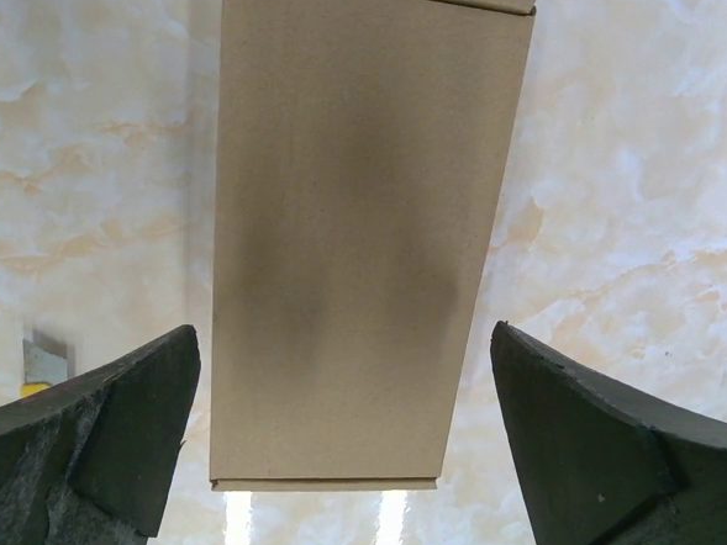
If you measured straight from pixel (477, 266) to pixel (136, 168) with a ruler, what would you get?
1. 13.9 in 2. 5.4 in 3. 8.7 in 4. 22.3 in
2
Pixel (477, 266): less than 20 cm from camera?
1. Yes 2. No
1
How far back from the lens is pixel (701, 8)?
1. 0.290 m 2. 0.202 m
2
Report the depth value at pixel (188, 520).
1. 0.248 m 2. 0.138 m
1
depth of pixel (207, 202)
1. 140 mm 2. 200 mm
2
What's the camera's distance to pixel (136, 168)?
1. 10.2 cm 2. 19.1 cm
2
